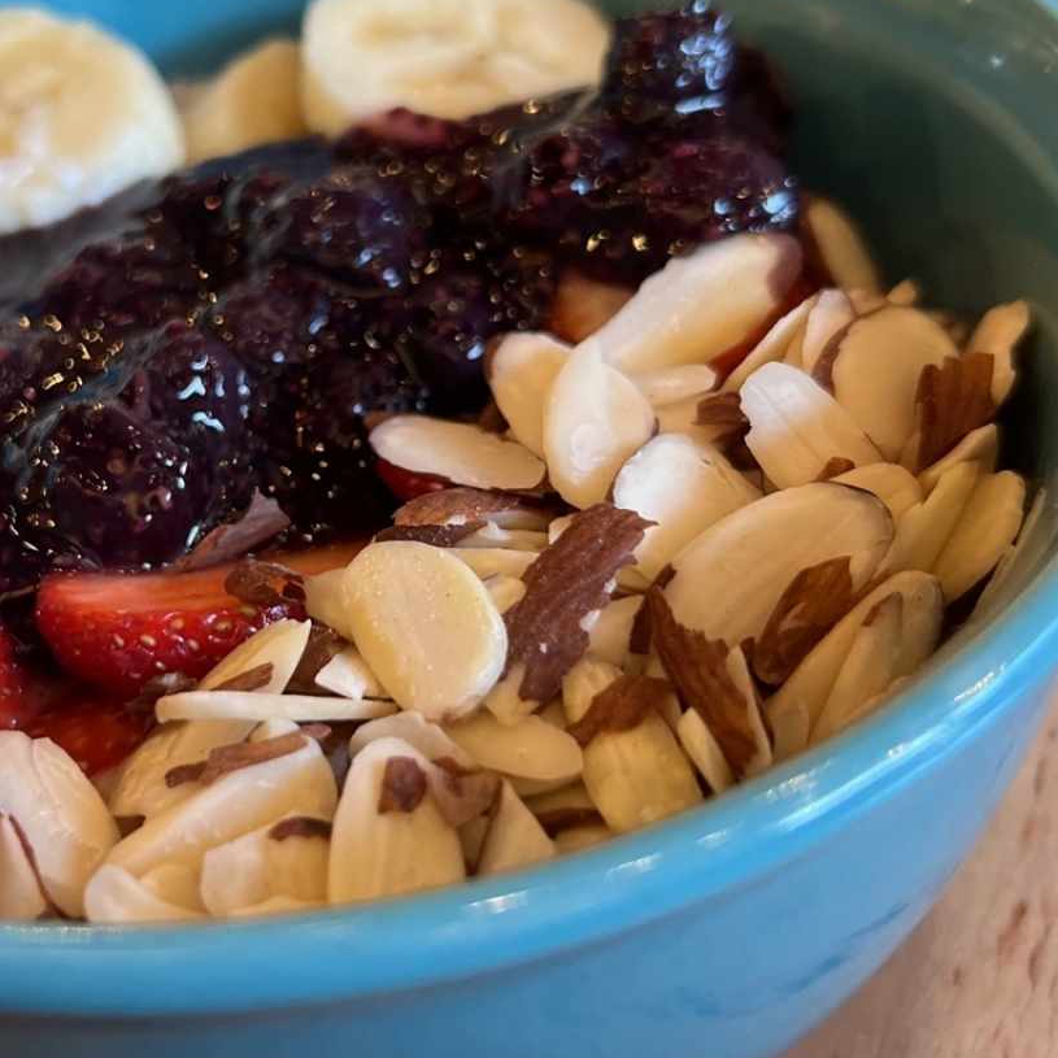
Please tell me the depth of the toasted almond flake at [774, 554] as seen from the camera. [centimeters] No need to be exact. 19 cm.
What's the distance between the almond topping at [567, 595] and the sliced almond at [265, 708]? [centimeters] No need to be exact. 2 cm.
